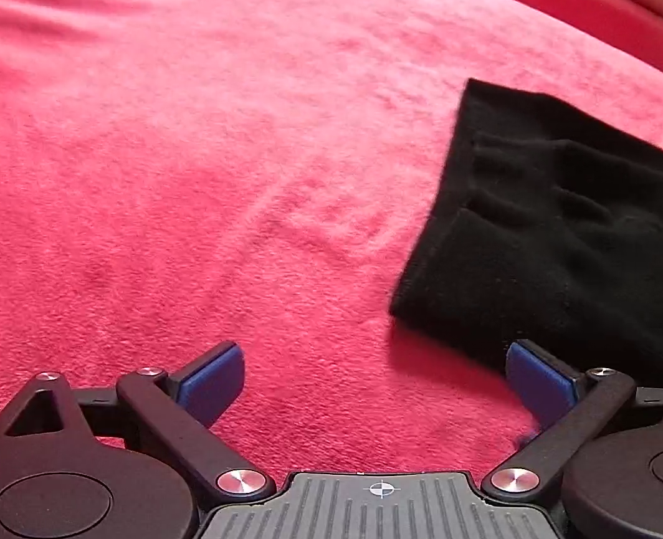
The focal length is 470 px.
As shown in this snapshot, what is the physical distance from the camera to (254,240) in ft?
0.703

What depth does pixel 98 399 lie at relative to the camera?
0.093 m

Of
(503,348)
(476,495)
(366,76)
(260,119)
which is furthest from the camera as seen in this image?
(366,76)

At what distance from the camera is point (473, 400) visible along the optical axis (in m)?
0.180

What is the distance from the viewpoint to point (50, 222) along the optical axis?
0.650ft

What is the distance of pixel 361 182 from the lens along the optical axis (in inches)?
10.12

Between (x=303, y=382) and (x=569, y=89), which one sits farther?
(x=569, y=89)

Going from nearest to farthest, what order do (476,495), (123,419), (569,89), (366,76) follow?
(476,495) < (123,419) < (366,76) < (569,89)

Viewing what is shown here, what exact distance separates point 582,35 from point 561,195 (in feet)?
1.228

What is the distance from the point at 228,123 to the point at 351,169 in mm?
81

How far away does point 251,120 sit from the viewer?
0.905 feet

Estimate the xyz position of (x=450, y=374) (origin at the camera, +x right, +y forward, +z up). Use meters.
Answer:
(0.049, 0.187, -0.044)

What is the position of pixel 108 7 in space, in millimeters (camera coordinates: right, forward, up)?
(-208, 335, 228)

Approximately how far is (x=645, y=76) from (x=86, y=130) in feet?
1.958

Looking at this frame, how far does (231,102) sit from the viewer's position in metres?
0.286

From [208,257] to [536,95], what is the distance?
293 millimetres

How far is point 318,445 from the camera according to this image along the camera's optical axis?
160 millimetres

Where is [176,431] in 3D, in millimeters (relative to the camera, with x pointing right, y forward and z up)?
(-29, 79, -30)

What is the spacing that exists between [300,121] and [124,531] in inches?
10.50

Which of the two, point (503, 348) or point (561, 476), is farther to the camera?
point (503, 348)

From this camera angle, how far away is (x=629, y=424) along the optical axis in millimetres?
81

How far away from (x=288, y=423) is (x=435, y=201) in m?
0.152

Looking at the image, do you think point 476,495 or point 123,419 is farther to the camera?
point 123,419
